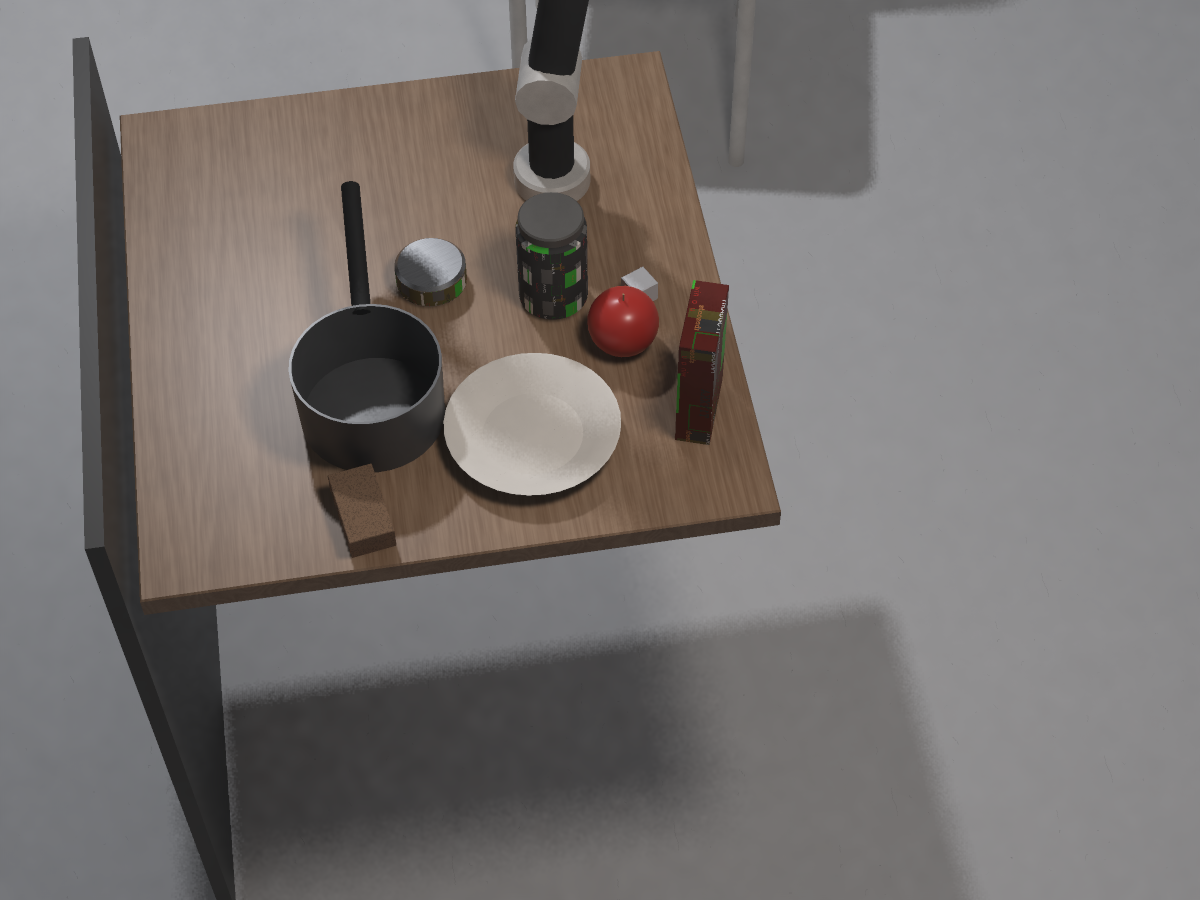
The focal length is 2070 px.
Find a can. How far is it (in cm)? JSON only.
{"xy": [430, 272], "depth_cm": 245.6}
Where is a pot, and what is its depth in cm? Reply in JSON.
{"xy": [367, 372], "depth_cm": 240.8}
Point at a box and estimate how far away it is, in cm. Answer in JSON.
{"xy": [701, 362], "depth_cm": 223.0}
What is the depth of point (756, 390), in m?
3.401
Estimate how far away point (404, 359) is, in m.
2.412
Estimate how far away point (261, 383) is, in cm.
240.4
